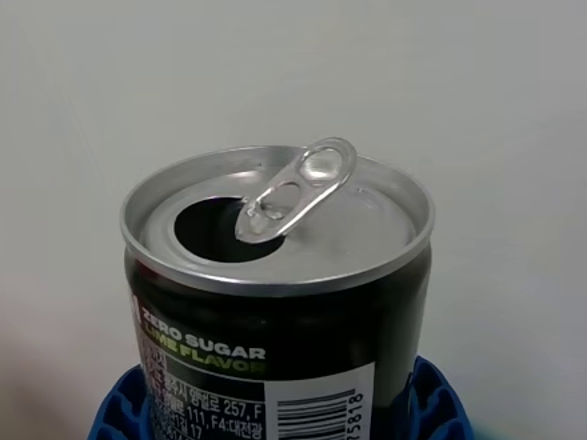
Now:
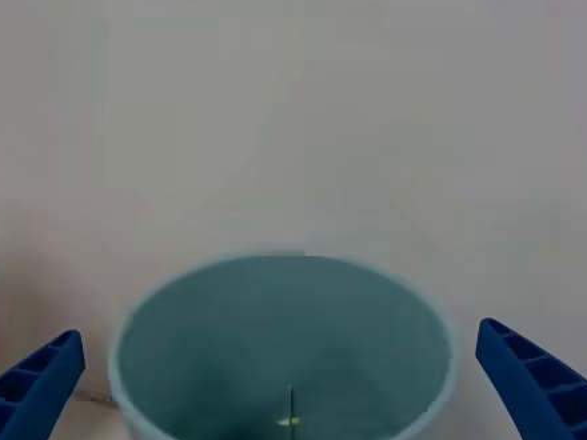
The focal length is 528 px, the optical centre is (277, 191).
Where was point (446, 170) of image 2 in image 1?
[579, 267]
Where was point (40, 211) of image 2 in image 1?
[17, 300]
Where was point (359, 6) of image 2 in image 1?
[432, 24]
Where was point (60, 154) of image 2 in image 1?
[30, 235]
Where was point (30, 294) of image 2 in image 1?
[21, 390]
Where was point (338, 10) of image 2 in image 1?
[397, 32]
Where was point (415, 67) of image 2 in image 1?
[529, 116]
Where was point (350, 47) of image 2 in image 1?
[419, 88]
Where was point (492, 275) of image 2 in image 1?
out of view
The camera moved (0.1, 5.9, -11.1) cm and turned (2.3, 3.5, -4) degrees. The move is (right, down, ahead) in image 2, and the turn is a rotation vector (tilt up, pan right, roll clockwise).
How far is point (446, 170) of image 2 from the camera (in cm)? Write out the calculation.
Match in image 1: (579, 267)
Lens distortion: small
Without the rotation = (579, 267) rotated by (-2.3, -3.5, 4) degrees = (533, 305)
Shift in y = 305 - 170 = 135 px
Pixels from centre = 305 - 191 = 114 px
Depth = (focal length × move down - pixels from centre × move ahead) / shift = (528 × 5.9 - 114 × (-11.1)) / 135 = (3115.2 - (-1265.4)) / 135 = 4380.6 / 135 = 32.4 cm
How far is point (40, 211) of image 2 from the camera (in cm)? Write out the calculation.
Match in image 1: (17, 300)
Lens distortion: small
Without the rotation = (17, 300) rotated by (-2.3, -3.5, 4) degrees = (-35, 306)
Shift in y = 306 - 211 = 95 px
Pixels from centre = 306 - 191 = 115 px
Depth = (focal length × move down - pixels from centre × move ahead) / shift = (528 × 5.9 - 115 × (-11.1)) / 95 = (3115.2 - (-1276.5)) / 95 = 4391.7 / 95 = 46.2 cm
